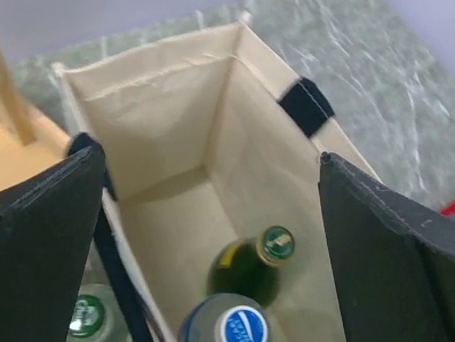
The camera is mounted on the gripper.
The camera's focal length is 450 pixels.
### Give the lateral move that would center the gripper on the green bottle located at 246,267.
I'd say 2.0 cm to the right.

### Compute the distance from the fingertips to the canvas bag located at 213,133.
Looks like 31.4 cm.

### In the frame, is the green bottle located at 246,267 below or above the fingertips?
In the frame, the green bottle located at 246,267 is below the fingertips.

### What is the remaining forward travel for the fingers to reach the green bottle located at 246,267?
4.9 cm ahead.

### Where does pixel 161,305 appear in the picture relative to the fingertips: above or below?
Pixel 161,305 appears below the fingertips in the picture.

